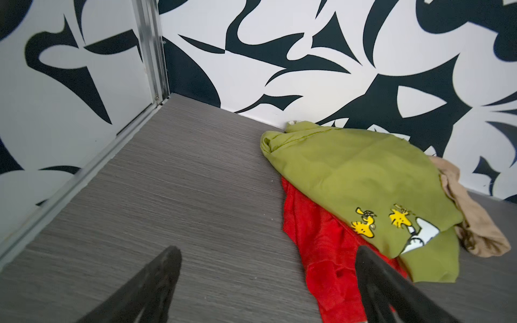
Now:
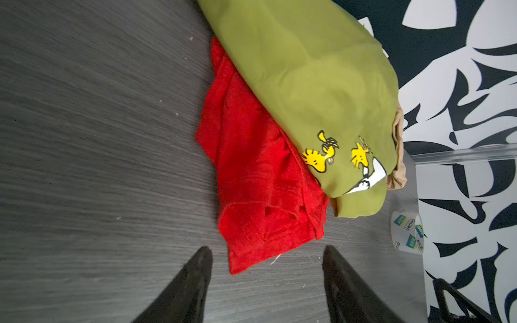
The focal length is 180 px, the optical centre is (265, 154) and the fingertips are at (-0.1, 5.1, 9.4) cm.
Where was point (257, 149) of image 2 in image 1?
[317, 228]
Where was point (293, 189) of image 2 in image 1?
[352, 252]
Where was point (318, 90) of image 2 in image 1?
[347, 184]
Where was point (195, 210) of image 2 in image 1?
[291, 275]
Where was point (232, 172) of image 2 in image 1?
[307, 246]
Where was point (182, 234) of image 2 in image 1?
[286, 291]
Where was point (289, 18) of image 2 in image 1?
[315, 156]
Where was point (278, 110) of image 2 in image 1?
[325, 202]
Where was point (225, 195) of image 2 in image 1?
[305, 262]
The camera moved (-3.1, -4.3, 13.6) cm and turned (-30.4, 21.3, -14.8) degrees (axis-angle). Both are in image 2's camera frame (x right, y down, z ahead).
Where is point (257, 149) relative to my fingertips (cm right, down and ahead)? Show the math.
Match in image 1: (317, 228)
Lens distortion: small, but non-square pixels can throw off triangulation
Depth by eye ~ 16.3 cm
Right of the camera = (x - centre x) * depth / focal length = (257 - 265) * 16.3 / 180 = -0.7 cm
Down from the camera = (y - centre y) * depth / focal length = (149 - 154) * 16.3 / 180 = -0.5 cm
Offset = (right, down, depth) - fingertips = (-0.7, -0.5, 16.3) - (-0.1, 5.1, 9.4) = (-0.6, -5.6, 6.9) cm
Between the fingers? no
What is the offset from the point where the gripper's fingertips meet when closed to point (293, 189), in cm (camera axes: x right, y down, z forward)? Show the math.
Match in image 1: (352, 252)
Lens distortion: small, but non-square pixels can throw off triangulation
Depth by eye ~ 18.0 cm
Right of the camera ~ 2.9 cm
Down from the camera ~ 3.3 cm
Offset = (right, down, depth) - fingertips = (2.9, 3.3, 18.0) - (-0.1, 5.1, 9.4) = (3.0, -1.8, 8.6) cm
Between the fingers? no
